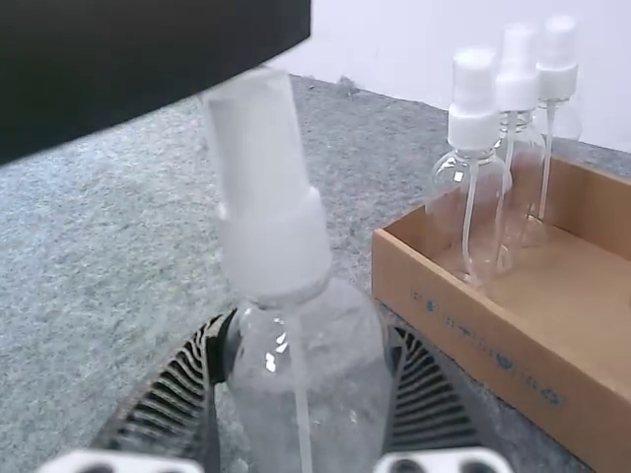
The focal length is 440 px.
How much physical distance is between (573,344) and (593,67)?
270mm

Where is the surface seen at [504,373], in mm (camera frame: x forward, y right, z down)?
(221, 89, 68)

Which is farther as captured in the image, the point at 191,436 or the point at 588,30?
the point at 588,30

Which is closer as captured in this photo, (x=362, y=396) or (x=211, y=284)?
(x=362, y=396)

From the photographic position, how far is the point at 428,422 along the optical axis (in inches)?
3.52

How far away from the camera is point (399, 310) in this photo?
273 mm

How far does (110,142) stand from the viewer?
0.50m

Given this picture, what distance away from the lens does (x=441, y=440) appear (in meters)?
0.09

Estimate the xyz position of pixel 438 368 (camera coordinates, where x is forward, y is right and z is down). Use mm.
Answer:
(105, 27, 31)

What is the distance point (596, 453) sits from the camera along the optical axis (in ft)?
0.64

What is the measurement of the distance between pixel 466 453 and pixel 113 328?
259 millimetres

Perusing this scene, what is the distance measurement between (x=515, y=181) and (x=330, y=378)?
21.9 centimetres

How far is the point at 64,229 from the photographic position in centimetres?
37.4

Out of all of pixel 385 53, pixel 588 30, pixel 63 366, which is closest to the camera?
pixel 63 366

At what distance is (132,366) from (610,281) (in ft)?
0.98

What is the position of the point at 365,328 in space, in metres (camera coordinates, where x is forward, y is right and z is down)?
(0.115, 0.010, 0.024)

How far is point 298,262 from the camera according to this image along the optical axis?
0.10m

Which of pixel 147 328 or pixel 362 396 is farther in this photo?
pixel 147 328

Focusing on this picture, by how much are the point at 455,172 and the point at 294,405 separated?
16.2 centimetres

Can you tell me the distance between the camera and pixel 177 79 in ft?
0.22

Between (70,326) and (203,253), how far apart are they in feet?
0.32

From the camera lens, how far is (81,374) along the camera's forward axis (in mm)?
257

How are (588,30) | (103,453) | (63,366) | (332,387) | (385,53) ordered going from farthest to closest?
(385,53)
(588,30)
(63,366)
(332,387)
(103,453)
